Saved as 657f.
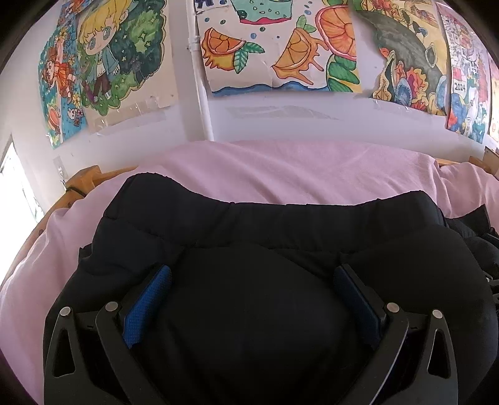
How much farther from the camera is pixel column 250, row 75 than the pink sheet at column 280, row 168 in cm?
Just about 4.1 cm.
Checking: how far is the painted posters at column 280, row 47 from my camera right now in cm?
21.1 cm from the camera.
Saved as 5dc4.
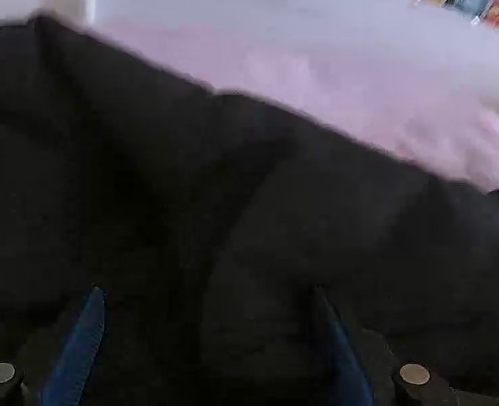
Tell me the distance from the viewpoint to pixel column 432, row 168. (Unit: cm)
Its depth is about 30.8 cm.
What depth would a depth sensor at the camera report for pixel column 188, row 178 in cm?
About 14.3 cm.
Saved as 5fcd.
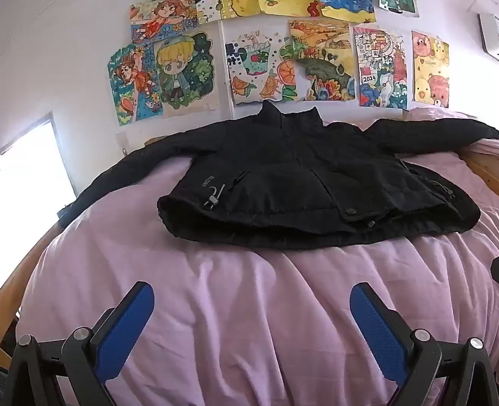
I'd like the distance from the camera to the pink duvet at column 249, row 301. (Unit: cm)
The pink duvet at column 249, row 301 sits about 20.7 cm away.
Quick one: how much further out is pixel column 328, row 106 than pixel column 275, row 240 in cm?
Looks like 63.4 cm.
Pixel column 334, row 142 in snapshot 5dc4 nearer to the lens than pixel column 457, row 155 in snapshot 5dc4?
Yes
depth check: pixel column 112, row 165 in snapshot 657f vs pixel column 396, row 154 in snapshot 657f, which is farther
Pixel column 112, row 165 in snapshot 657f is more distant.
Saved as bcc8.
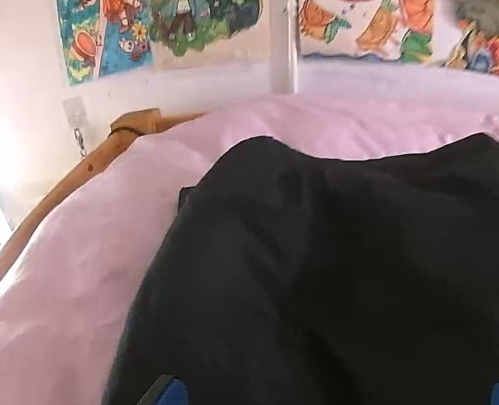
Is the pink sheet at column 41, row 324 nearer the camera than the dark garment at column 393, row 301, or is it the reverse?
The dark garment is closest.
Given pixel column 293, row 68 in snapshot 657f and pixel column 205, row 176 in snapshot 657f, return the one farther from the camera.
That would be pixel column 293, row 68 in snapshot 657f.
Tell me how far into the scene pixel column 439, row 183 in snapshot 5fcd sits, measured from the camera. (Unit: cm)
It's about 28.7 cm away.
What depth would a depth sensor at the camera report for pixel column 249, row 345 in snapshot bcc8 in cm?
The depth is 15.5 cm.
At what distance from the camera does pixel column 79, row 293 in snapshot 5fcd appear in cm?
Depth: 20.3 cm.
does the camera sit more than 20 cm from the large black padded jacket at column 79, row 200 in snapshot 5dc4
No
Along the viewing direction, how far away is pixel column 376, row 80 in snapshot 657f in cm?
22.5 cm or so.
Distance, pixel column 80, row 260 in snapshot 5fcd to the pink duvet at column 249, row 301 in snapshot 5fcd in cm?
Around 22.4 cm, point to point.
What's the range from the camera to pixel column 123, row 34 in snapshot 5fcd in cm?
About 72.1 cm from the camera.
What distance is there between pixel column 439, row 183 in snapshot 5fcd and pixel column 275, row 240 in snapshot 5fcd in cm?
roughly 29.4 cm
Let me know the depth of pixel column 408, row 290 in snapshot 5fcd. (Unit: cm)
About 19.1 cm from the camera.
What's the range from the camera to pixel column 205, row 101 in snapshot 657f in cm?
Roughly 28.0 cm from the viewpoint.
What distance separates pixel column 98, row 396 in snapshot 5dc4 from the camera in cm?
Depth: 10.4 cm.
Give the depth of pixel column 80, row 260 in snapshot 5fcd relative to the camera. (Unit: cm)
Approximately 23.8 cm.
